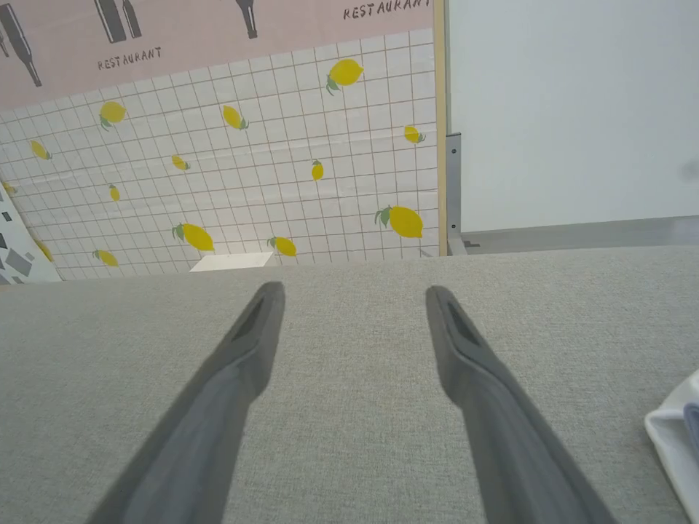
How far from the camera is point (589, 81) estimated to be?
34.40 inches

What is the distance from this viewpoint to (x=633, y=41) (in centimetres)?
82.2

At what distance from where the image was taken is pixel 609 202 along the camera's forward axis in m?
1.008

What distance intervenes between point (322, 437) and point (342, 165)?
73.7 cm

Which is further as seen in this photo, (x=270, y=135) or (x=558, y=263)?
(x=270, y=135)

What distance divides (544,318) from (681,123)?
3.250ft

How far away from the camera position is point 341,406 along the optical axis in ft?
0.788

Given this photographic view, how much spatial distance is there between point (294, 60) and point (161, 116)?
0.367 meters

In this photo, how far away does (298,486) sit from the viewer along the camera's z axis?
197mm

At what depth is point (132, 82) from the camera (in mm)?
838

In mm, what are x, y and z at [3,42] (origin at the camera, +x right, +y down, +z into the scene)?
(-856, -544, 821)

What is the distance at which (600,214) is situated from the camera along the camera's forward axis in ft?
3.371

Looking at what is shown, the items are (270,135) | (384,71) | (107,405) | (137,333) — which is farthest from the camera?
(270,135)

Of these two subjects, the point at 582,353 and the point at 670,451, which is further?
the point at 582,353

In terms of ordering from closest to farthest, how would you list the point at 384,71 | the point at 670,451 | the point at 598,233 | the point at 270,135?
the point at 670,451, the point at 384,71, the point at 270,135, the point at 598,233

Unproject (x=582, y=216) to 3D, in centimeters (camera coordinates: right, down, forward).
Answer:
(67.4, -13.1, 103.8)

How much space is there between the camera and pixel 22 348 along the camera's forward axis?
0.357 metres

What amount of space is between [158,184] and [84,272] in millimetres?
497

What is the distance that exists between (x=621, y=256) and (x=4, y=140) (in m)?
1.427

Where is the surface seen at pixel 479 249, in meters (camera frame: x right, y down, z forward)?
(0.408, -0.037, 1.131)

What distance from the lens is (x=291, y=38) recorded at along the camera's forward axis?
2.483 ft

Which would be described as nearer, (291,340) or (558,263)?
(291,340)

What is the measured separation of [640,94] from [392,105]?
629 millimetres
